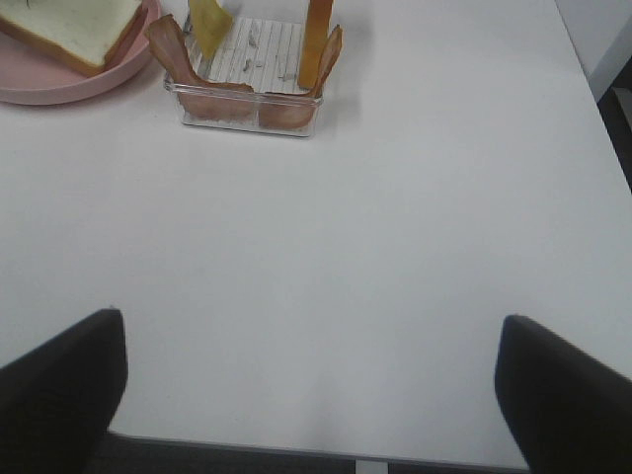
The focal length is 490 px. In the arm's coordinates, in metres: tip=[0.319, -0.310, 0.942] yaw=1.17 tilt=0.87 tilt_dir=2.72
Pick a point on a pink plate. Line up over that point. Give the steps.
Pink plate: at (34, 79)
Where the gripper would land: (297, 434)
Offset right in the picture ≈ -0.240 m
Offset up in the picture ≈ 0.298 m
Picture right, in the arm's axes = (cos(yaw), sin(yaw)) = (cos(1.17), sin(1.17)) = (0.390, 0.921)
Picture up, in the arm's axes = (-sin(yaw), cos(yaw)) = (-0.921, 0.390)
Move = offset right · picture right + offset up · picture up = -0.240 · (0.390, 0.921) + 0.298 · (-0.921, 0.390) = (-0.368, -0.105) m
New position = tip + move = (0.319, -0.310) + (-0.368, -0.105) = (-0.049, -0.415) m
Distance to move = √((-0.368)² + (-0.105)²) = 0.383 m
Lined up before moving (within 0.02 m)? 0.383 ≥ 0.02, so no
